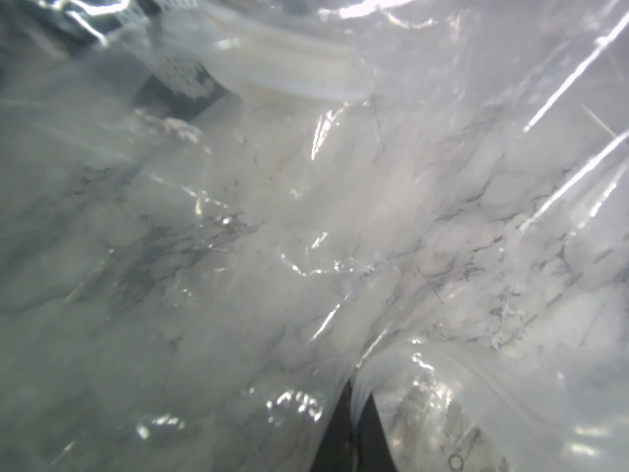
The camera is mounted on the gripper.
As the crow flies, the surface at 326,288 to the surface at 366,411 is 1.6 inches.
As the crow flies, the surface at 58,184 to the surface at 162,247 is 1.8 inches.
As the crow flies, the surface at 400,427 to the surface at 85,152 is 6.1 inches.
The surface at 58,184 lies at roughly 4.5 inches from the camera.
